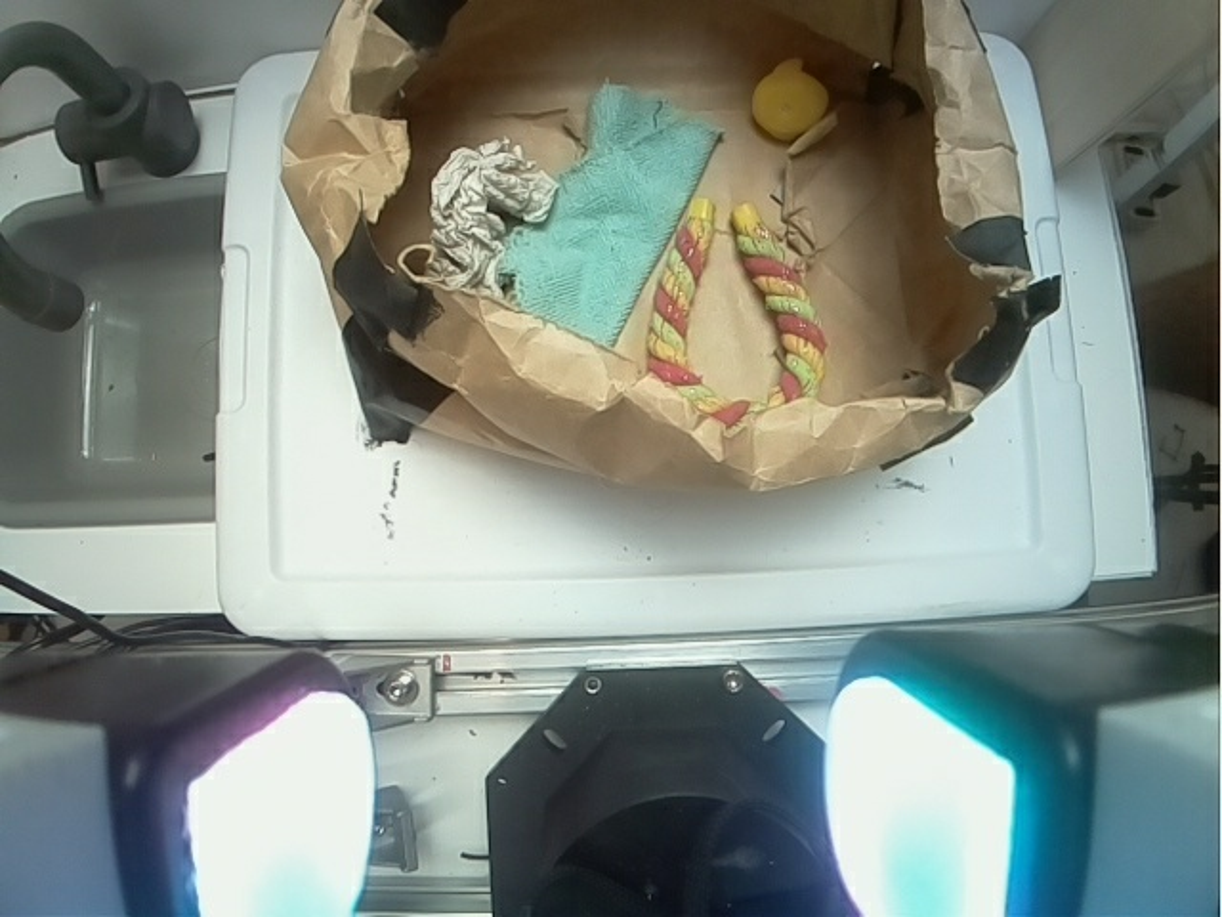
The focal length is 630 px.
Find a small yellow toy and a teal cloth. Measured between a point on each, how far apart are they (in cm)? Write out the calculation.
Small yellow toy: pixel (785, 98), depth ≈ 28.7 cm
Teal cloth: pixel (613, 211), depth ≈ 29.5 cm
Difference in the image plane ≈ 9.7 cm
Depth difference = 29.5 - 28.7 = 0.8 cm
Distance = √(difference in the image plane² + depth difference²) = √(9.7² + 0.8²) = 9.7 cm
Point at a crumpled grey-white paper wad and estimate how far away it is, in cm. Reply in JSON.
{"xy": [480, 203], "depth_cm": 25.7}
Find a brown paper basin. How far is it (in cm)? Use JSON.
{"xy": [573, 392], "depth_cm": 18.1}
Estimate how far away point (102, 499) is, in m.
0.314
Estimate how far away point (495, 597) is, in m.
0.290
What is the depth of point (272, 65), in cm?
31.7
